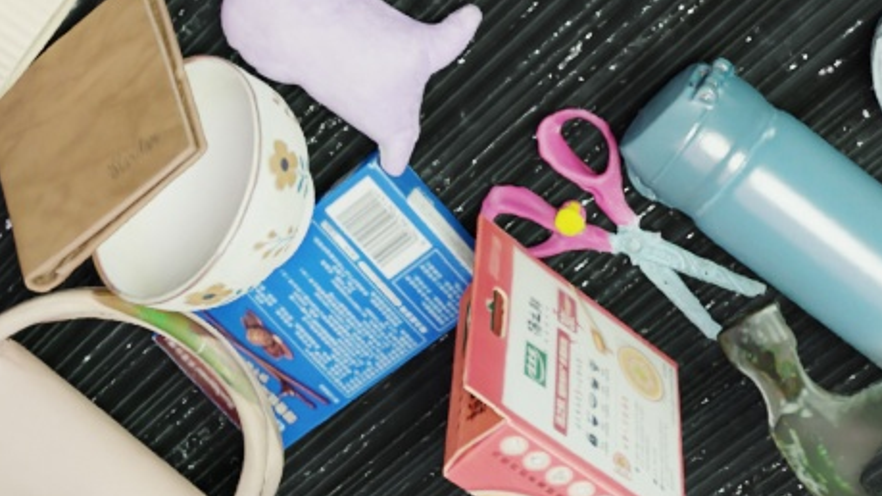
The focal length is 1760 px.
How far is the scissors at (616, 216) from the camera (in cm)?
79.0
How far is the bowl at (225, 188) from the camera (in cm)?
78.6
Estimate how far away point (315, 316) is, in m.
0.82
